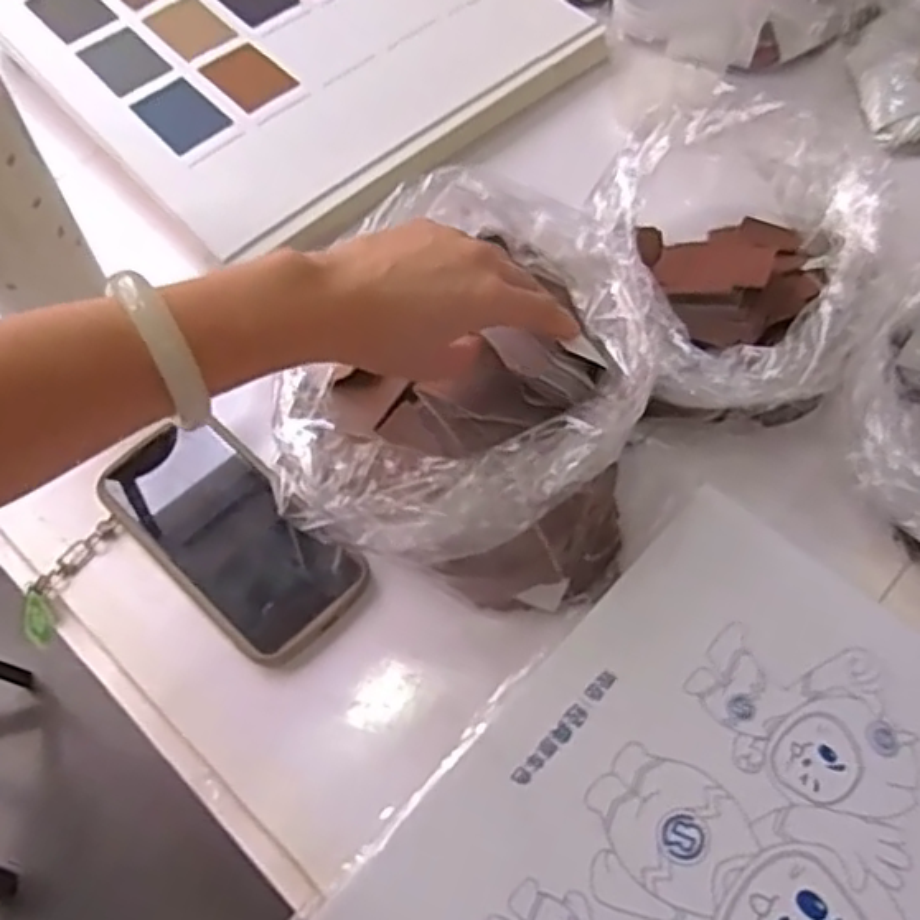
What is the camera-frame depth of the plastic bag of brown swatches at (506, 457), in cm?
49.1
